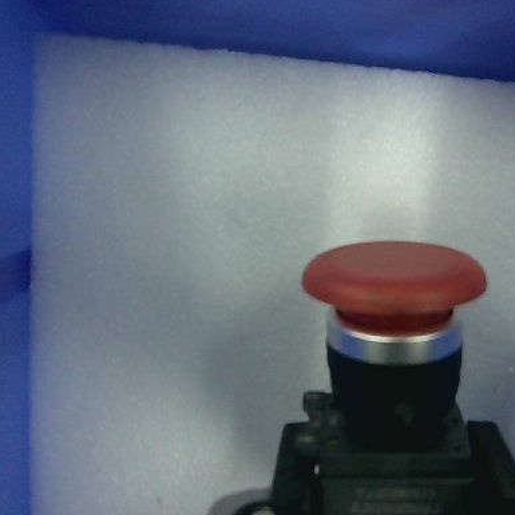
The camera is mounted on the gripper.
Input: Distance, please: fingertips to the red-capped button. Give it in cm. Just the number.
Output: 5.6
